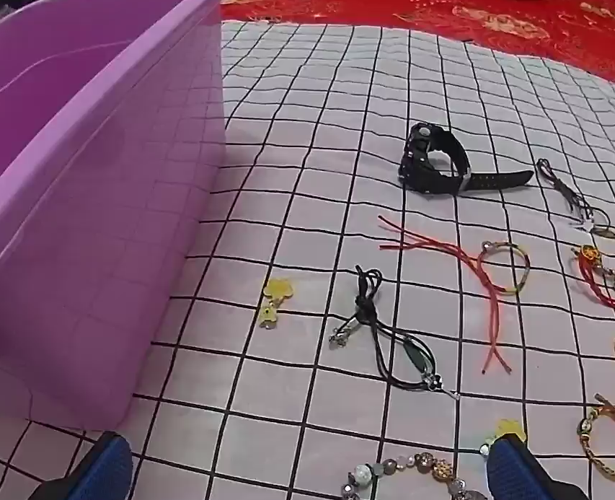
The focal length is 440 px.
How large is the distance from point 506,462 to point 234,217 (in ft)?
0.99

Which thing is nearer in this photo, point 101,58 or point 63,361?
point 63,361

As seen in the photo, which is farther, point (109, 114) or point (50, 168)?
point (109, 114)

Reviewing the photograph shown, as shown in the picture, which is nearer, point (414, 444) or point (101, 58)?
point (414, 444)

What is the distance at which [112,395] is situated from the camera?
23.2cm

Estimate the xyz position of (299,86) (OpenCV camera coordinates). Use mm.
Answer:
(-10, -201, 518)

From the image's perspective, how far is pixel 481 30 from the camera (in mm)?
735

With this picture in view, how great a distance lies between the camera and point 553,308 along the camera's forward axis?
0.985ft

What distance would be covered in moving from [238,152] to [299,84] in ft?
0.50

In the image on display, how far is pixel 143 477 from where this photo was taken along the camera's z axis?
0.22 meters

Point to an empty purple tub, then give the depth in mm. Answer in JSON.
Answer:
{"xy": [8, 205], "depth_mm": 113}

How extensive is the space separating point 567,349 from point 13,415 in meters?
0.40

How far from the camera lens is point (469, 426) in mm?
244

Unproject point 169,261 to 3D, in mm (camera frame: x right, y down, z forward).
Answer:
(-97, 7, 303)

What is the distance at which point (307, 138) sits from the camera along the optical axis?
1.439 feet

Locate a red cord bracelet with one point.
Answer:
(492, 277)

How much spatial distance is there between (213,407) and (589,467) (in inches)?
9.69

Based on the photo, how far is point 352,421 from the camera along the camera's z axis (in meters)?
0.25

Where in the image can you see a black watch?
(437, 161)

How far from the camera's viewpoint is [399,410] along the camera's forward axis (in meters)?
0.25
